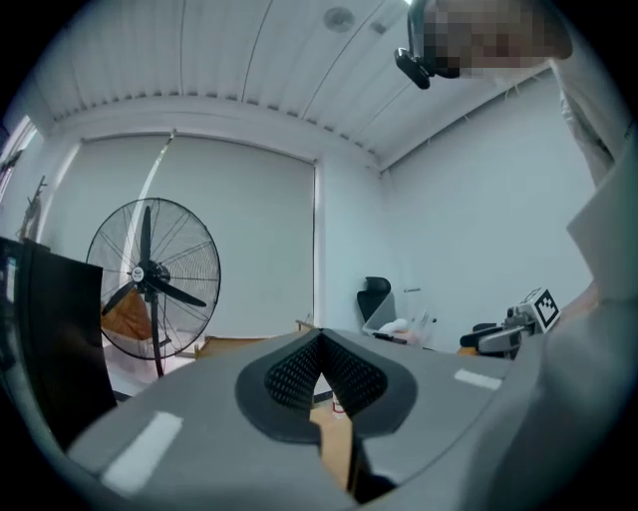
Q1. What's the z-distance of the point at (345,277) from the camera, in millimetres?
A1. 1347 mm

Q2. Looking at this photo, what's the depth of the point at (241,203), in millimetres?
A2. 1206 mm

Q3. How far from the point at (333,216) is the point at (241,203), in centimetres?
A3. 88.1 cm

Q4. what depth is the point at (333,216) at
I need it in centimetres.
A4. 150.1 cm

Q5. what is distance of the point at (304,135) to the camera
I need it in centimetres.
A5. 142.0 cm

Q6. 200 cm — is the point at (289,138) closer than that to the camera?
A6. Yes

